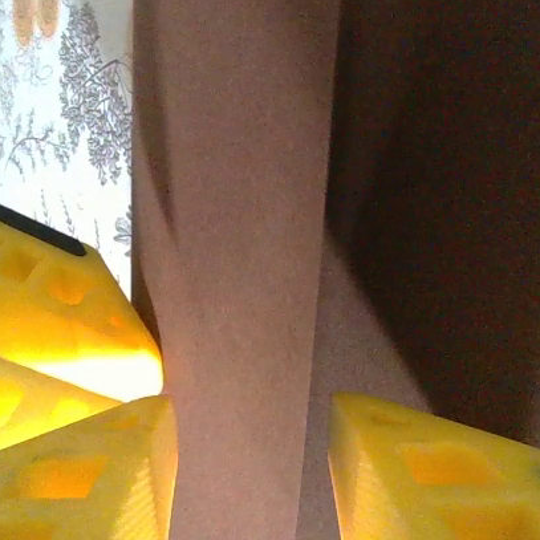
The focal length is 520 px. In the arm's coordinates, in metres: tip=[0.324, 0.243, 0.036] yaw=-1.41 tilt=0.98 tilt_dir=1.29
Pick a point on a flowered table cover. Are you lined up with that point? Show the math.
Flowered table cover: at (32, 1)
Where the gripper would land, going straight down: (315, 396)
Error right in the image ≈ -0.192 m
Error up in the image ≈ 0.132 m
Image right, in the arm's axes = (cos(yaw), sin(yaw)) = (cos(-1.41), sin(-1.41)) = (0.160, -0.987)
Image up, in the arm's axes = (-sin(yaw), cos(yaw)) = (0.987, 0.160)
Move = error right × image right + error up × image up = -0.192 × (0.160, -0.987) + 0.132 × (0.987, 0.160) = (0.100, 0.211) m
New position = tip + move = (0.324, 0.243) + (0.100, 0.211) = (0.424, 0.454) m
Length of the move = √(0.100² + 0.211²) = 0.233 m
Lined up (within 0.02 m)? 0.233 ≥ 0.02, so no
